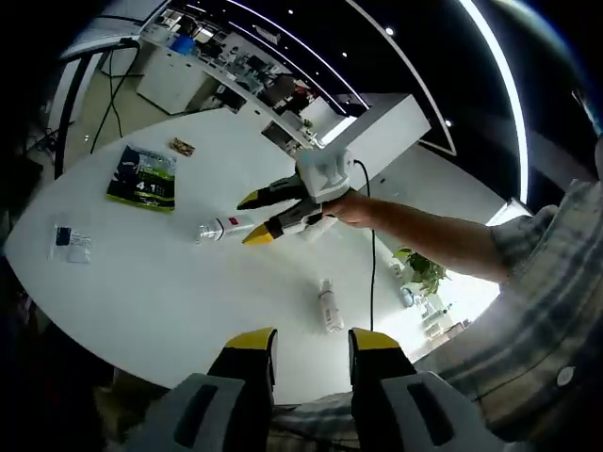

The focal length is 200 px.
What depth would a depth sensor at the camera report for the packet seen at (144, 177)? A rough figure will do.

about 0.22 m

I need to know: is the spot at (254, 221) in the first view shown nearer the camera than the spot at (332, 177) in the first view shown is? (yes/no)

no

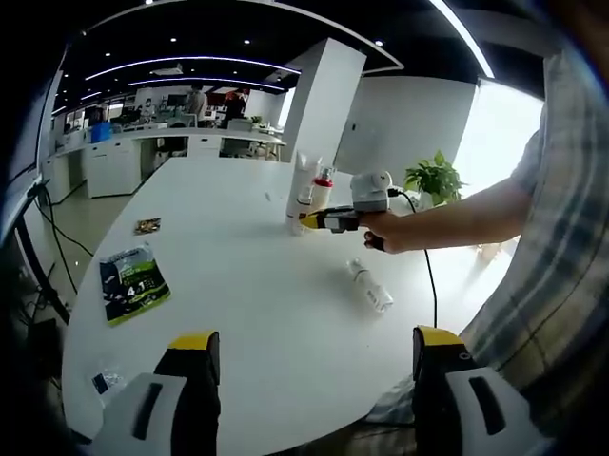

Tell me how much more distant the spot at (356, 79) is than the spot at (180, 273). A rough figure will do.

about 1.94 m

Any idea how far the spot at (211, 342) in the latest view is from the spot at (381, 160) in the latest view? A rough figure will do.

about 3.28 m

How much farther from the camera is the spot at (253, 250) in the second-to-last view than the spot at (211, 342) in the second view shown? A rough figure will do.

0.25 m

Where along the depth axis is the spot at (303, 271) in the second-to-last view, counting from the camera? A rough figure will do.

about 0.42 m

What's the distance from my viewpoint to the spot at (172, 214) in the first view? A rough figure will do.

about 0.24 m

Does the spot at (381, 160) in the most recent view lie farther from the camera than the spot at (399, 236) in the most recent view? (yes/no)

yes

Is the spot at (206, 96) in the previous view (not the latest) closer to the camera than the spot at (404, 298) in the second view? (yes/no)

no

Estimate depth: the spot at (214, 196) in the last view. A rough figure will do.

about 0.52 m

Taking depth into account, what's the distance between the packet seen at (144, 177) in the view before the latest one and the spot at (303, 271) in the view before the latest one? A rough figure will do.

about 0.36 m

